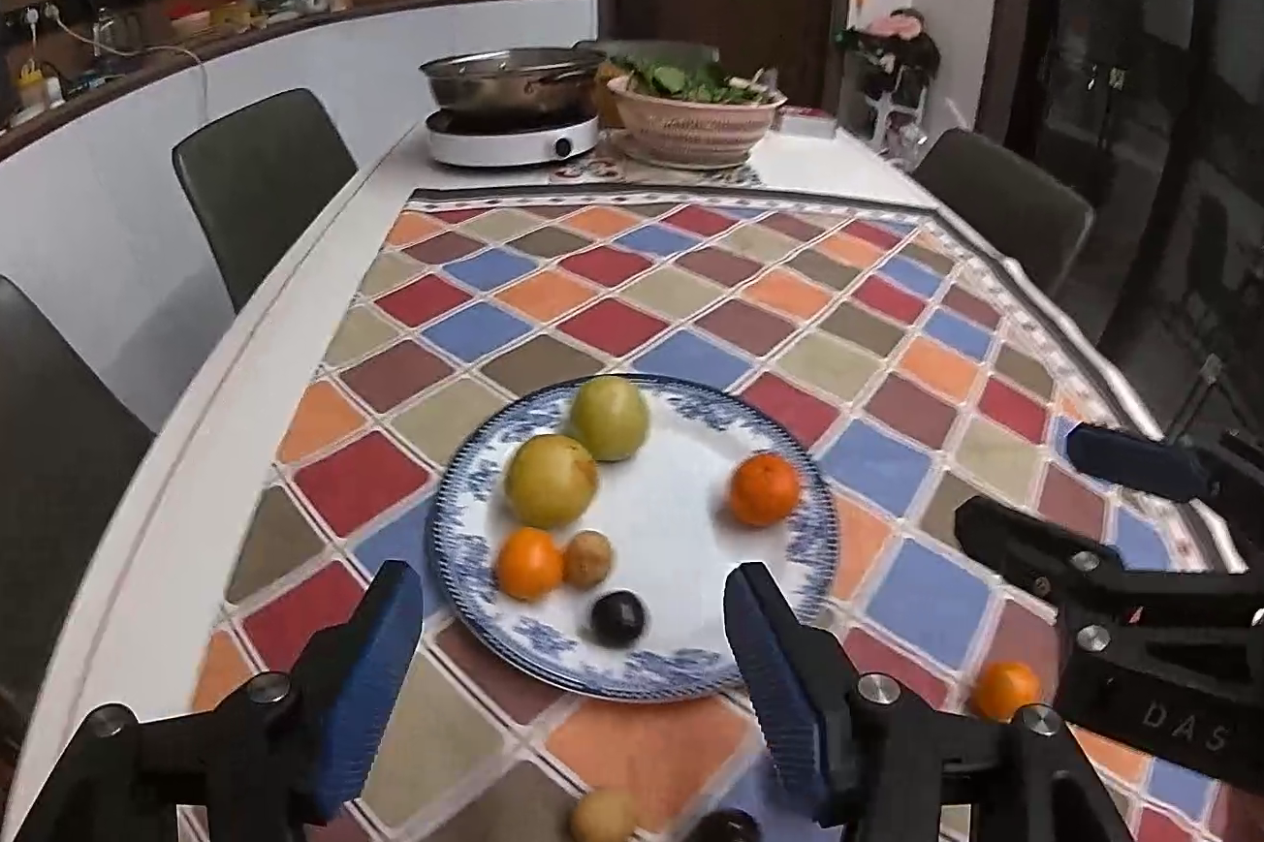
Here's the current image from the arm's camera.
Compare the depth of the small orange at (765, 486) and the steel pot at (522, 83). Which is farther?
the steel pot

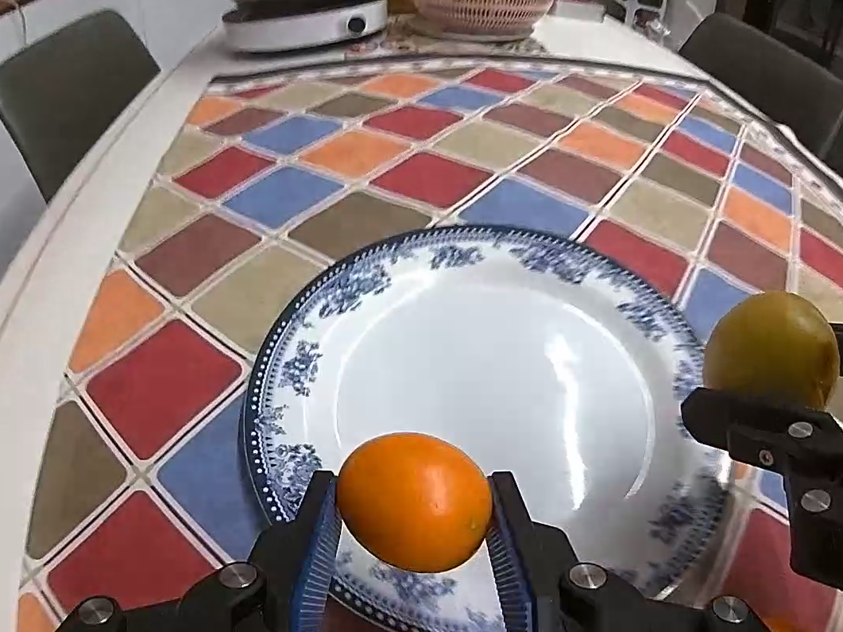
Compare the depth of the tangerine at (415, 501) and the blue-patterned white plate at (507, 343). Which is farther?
the blue-patterned white plate

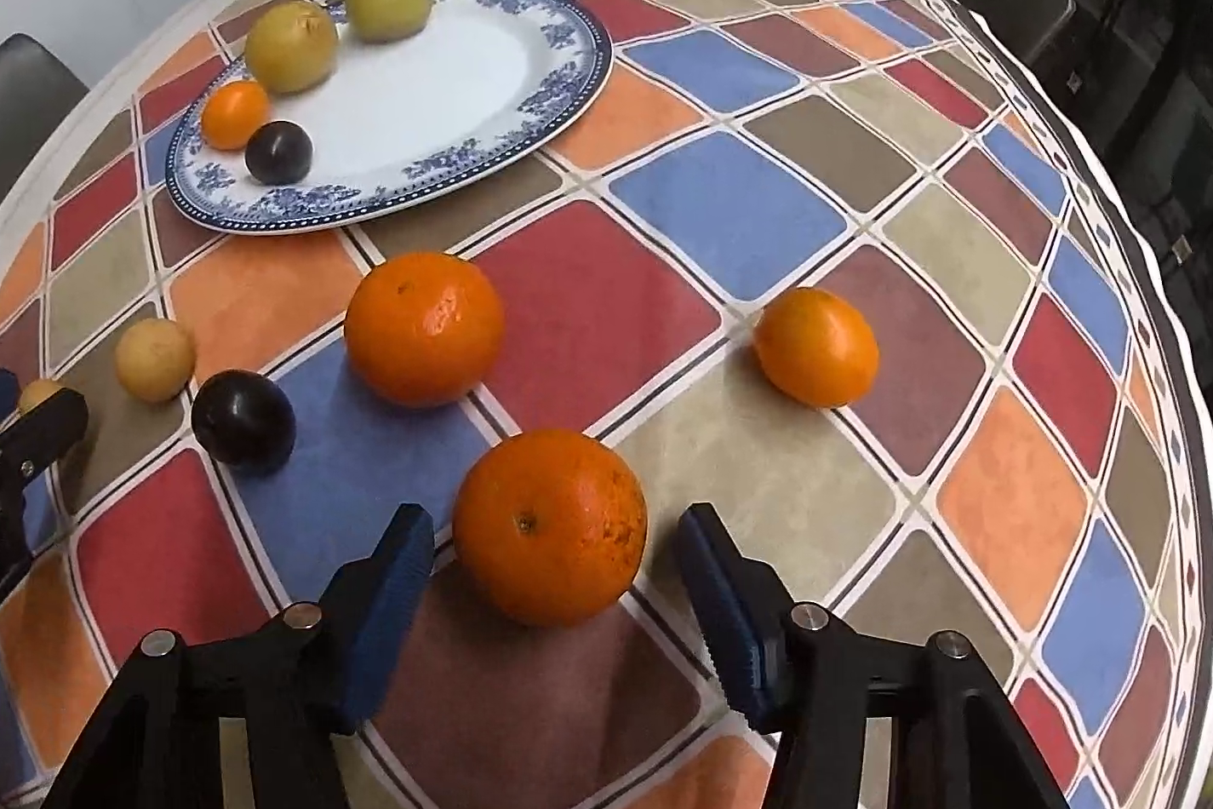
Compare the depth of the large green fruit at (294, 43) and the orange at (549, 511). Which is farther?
the large green fruit

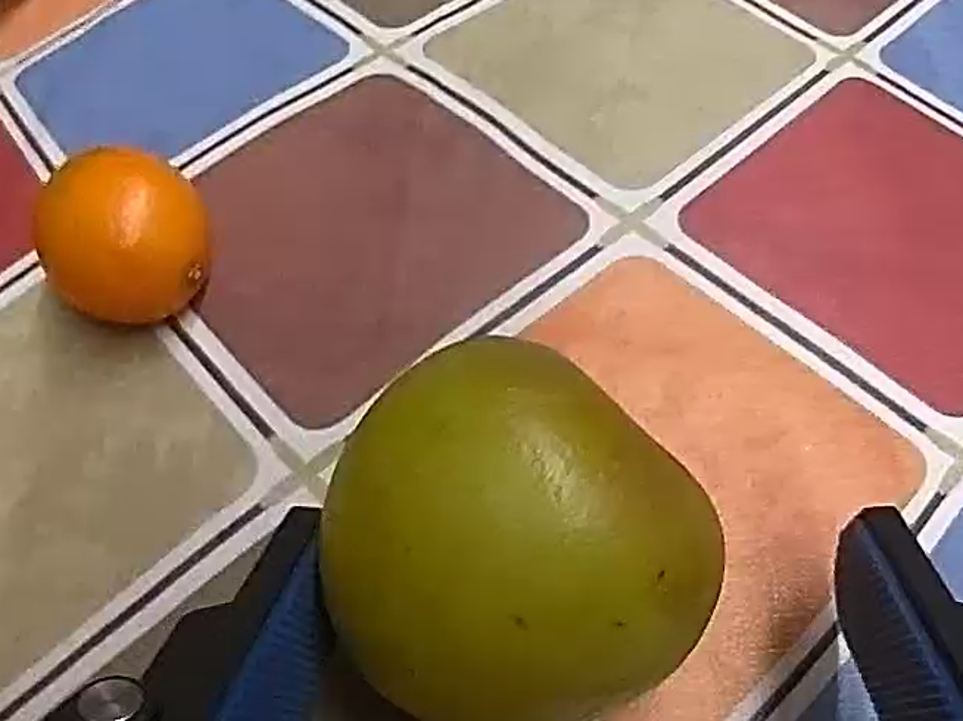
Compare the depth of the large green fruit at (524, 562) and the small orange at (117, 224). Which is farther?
the small orange

